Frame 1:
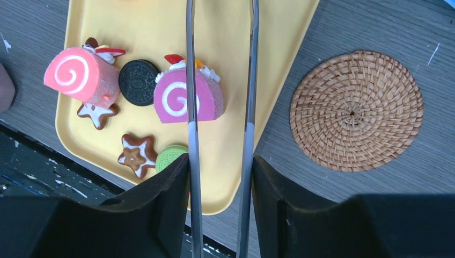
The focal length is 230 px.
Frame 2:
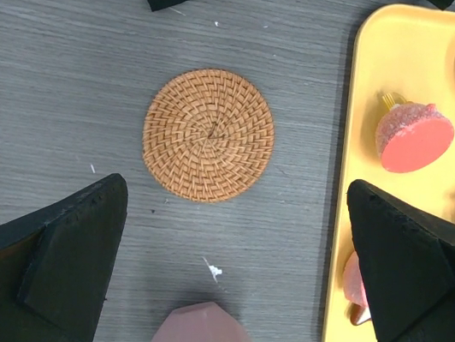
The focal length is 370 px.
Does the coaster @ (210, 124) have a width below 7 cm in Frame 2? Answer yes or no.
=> No.
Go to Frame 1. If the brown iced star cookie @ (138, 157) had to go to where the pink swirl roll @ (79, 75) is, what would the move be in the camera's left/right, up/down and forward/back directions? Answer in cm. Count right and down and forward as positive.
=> -4.1, -7.8, -3.5
